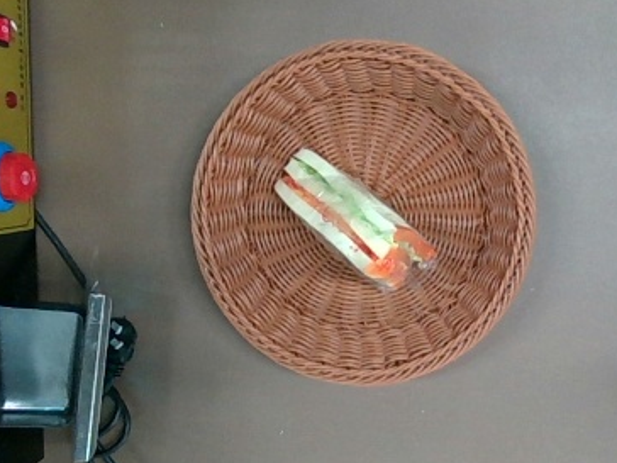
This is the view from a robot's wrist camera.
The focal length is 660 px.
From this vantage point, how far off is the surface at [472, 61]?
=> 590 millimeters
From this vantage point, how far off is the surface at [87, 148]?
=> 643 millimeters
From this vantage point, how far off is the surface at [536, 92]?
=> 585 millimeters
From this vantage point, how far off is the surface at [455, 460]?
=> 627 millimeters
